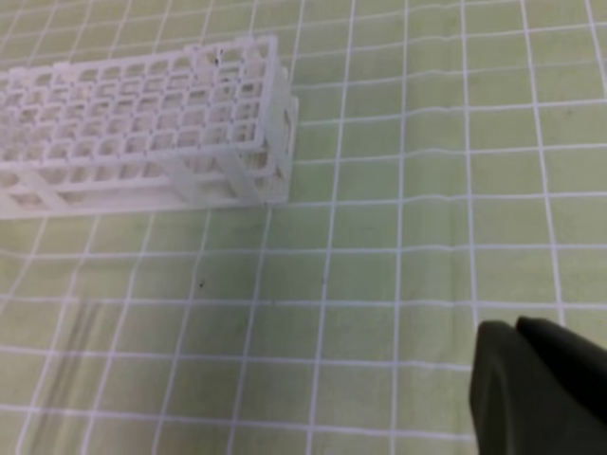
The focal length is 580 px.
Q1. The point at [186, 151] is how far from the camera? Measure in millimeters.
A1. 382 millimeters.

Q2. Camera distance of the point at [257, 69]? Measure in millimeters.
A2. 406 millimeters.

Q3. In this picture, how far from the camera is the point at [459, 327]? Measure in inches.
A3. 13.6 inches.

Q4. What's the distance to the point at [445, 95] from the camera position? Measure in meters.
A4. 0.439 meters.

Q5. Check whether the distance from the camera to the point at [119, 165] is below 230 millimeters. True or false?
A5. False.

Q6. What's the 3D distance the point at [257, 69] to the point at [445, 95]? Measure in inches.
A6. 5.7 inches.

